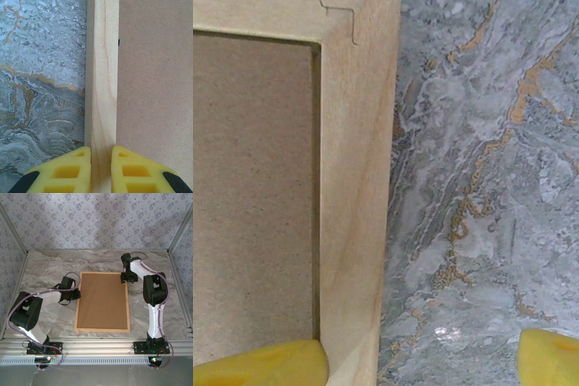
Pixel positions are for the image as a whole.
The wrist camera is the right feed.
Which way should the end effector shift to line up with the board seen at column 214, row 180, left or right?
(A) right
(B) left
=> B
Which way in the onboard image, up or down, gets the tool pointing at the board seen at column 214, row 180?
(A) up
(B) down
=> A
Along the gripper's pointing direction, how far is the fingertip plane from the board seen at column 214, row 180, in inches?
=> 0.3 inches
